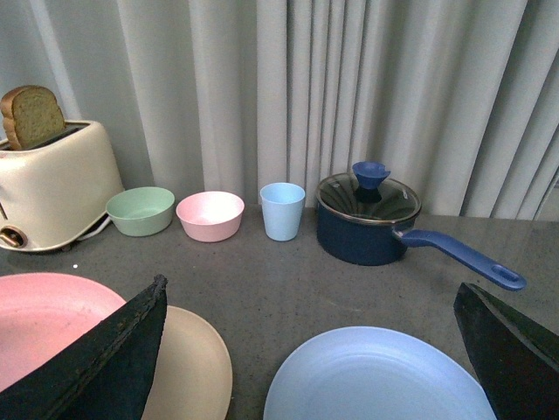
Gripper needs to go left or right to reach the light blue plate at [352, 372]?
Right!
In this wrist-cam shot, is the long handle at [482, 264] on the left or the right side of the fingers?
Right, that's it.
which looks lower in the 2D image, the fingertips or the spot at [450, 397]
In the 2D image, the spot at [450, 397] appears lower than the fingertips.
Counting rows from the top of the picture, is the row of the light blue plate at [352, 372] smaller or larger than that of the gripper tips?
The row number is larger for the light blue plate at [352, 372].
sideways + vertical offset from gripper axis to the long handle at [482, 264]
It's 23.6 centimeters right and 19.2 centimeters down in the gripper's frame.
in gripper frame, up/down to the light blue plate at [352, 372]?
Moving 26.7 centimeters down aligns it.
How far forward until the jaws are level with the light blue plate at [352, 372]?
Approx. 16.4 centimeters.
